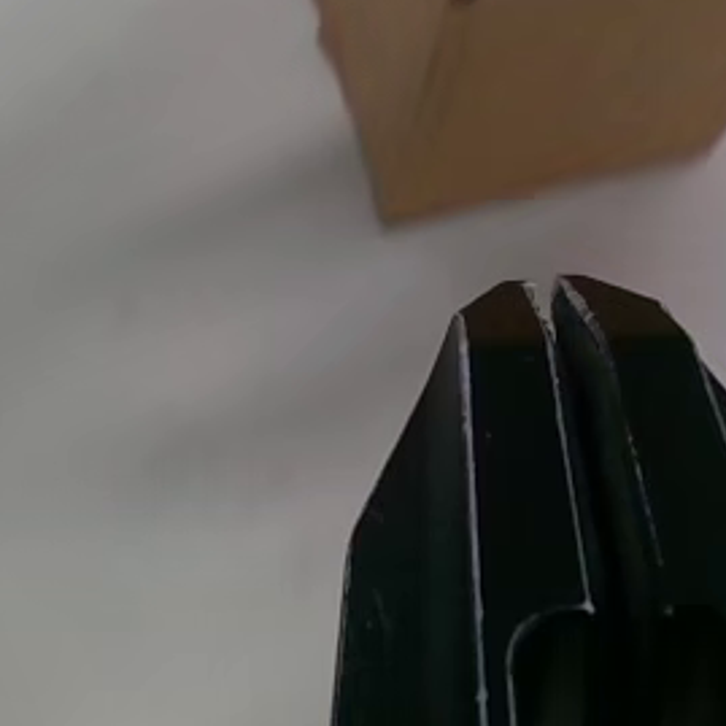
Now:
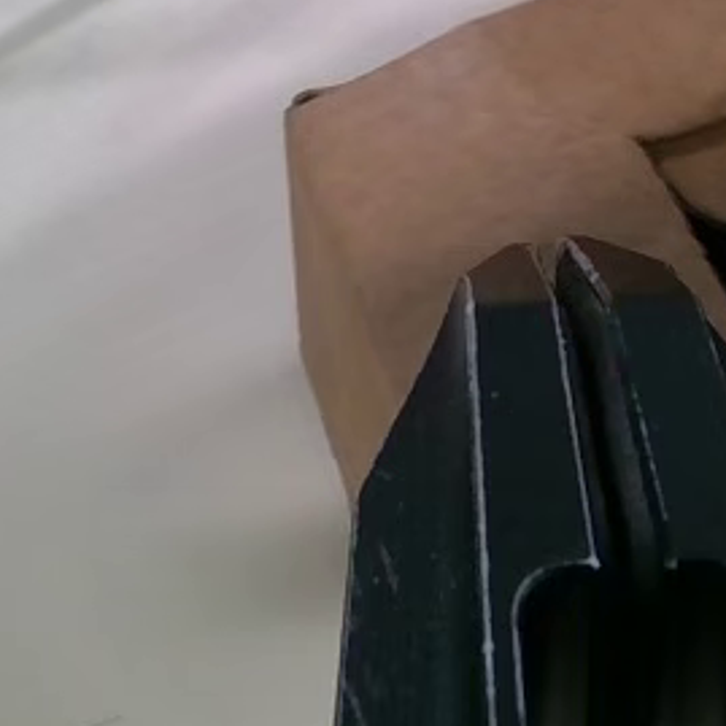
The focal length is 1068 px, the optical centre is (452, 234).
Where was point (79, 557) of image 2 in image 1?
[75, 8]
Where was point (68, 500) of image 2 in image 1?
out of view
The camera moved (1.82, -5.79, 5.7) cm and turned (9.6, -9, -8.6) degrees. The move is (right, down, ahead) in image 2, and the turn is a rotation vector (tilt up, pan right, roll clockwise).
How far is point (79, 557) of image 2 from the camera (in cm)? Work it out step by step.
Match in image 1: (75, 8)
Lens distortion: small
Without the rotation = (75, 8) rotated by (-9.6, 9, 8.6) degrees = (284, 157)
Disparity in y = 157 - 557 = -400 px
Pixels from centre = 157 - 234 = -77 px
Depth = (focal length * move down - pixels from centre * move ahead) / disparity = (1068 * (-5.79) - (-77) * 5.7) / (-400) = (-6183.72 - (-438.9)) / (-400) = -5744.82 / (-400) = 14.4 cm
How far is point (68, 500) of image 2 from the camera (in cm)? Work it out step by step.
Match in image 1: out of view, so can't triangulate
Depth by eye: about 14.6 cm
